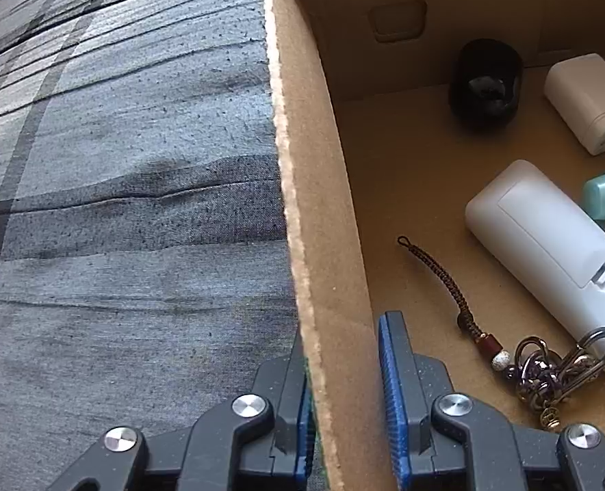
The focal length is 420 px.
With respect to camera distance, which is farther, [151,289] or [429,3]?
[151,289]

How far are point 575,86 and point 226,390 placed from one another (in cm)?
23.1

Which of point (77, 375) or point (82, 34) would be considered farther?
point (82, 34)

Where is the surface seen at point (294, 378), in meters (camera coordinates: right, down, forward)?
(-0.002, 0.029, 0.090)

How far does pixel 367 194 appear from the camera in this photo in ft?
0.671

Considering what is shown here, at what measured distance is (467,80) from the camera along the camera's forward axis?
184 millimetres

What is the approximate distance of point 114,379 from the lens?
20.5 cm

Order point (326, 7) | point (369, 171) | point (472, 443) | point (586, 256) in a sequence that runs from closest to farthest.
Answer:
point (472, 443) < point (586, 256) < point (326, 7) < point (369, 171)

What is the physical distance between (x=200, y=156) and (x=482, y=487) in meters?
0.228

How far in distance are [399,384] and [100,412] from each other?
0.596ft

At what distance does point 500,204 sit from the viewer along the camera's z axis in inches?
6.62

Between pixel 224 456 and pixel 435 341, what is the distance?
0.126 m

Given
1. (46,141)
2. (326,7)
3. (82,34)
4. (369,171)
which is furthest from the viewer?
(82,34)

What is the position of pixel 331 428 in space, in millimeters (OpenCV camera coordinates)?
(4, 32, 68)

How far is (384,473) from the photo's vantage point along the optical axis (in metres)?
0.088

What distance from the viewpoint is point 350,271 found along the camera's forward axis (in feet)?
0.359

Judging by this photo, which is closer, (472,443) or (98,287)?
(472,443)

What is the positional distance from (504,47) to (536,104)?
0.130 ft

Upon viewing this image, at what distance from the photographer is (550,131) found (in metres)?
0.192

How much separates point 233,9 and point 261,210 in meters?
0.188

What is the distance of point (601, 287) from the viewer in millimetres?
144

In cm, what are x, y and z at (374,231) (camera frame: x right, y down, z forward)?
(3.4, -0.6, 19.7)

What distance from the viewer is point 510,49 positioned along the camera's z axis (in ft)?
0.600
